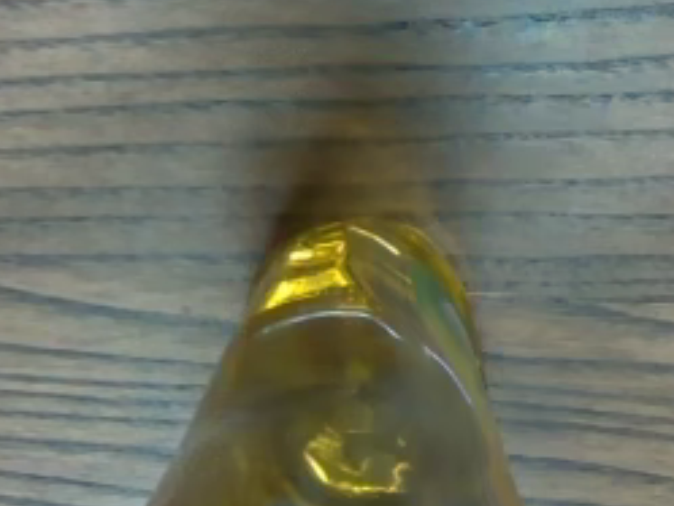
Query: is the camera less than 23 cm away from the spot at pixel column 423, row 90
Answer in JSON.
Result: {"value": true}
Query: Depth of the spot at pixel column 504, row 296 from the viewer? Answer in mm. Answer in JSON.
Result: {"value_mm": 181}
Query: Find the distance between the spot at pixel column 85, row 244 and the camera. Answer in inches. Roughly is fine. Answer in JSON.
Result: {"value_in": 7}
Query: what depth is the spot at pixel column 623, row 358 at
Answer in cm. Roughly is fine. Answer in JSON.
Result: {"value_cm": 18}
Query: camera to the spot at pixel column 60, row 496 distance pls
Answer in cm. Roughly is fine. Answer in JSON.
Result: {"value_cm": 20}
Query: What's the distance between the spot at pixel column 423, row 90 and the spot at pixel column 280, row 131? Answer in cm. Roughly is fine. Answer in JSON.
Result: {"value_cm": 3}
